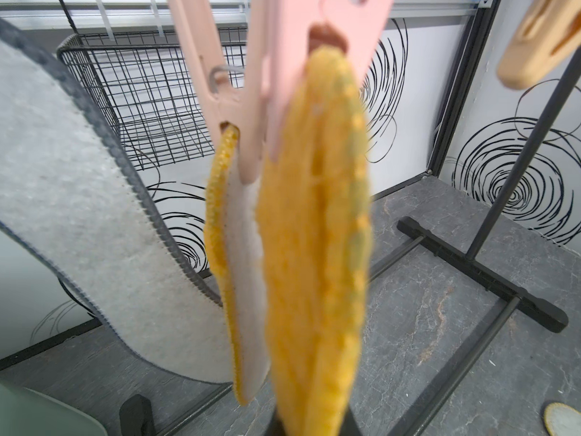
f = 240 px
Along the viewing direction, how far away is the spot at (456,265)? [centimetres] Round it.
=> Its depth is about 47 cm.
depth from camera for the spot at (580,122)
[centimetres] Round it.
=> Its depth is about 44 cm.
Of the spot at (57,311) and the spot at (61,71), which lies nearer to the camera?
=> Pretty sure it's the spot at (61,71).
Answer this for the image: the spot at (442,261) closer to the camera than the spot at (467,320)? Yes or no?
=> no
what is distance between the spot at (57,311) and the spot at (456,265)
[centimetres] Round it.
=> They're about 74 cm apart.
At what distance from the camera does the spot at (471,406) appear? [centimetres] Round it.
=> Somewhere near 31 cm.
